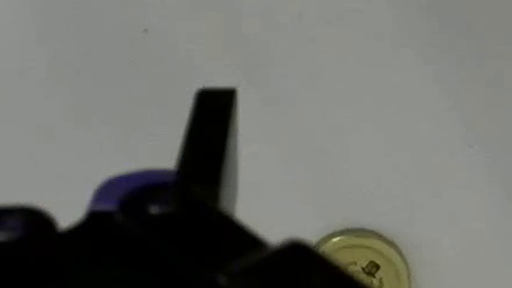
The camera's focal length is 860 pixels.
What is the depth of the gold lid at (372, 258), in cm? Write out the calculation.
Actual size ≈ 5.7 cm
Opposite edges: (335, 233), (411, 285)
Size in pixels = sqrt((411 - 335)^2 + (285 - 233)^2) = 92 px
Distance from the camera = focal length * actual size / size in pixels = 860 * 5.7 / 92 = 53.3 cm
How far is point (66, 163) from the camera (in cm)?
49.8
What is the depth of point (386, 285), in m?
0.511
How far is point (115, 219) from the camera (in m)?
0.112
